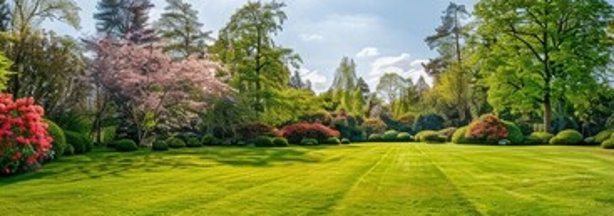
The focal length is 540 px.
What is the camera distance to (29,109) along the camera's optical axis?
571 inches

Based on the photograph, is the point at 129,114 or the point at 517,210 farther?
the point at 129,114

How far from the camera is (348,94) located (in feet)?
181

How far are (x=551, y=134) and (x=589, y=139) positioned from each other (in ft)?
9.28

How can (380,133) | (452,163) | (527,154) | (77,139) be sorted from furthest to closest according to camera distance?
(380,133), (77,139), (527,154), (452,163)

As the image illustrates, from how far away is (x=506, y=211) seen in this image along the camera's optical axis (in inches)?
265

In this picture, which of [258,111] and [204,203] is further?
[258,111]

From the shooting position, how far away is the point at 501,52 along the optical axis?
28.8m

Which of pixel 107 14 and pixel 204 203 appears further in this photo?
pixel 107 14

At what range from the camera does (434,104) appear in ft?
147

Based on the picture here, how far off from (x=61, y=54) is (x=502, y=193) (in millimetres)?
24204

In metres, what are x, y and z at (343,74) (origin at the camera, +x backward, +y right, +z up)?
(-59.83, 4.18, 3.69)

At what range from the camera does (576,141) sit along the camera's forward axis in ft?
79.8

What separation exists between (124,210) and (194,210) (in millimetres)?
963

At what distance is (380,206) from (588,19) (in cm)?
2532

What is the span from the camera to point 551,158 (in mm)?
15676

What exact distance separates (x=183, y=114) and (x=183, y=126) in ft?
2.21

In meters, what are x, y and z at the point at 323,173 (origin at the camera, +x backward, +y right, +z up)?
(-12.13, 0.40, -1.45)

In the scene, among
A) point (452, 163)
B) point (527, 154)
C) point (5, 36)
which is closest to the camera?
point (452, 163)

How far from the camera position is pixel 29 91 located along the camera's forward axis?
2646 cm

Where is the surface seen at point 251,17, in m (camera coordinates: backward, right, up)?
(-31.95, -3.11, 5.24)

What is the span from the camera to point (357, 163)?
1500cm

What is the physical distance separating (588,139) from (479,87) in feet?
48.3
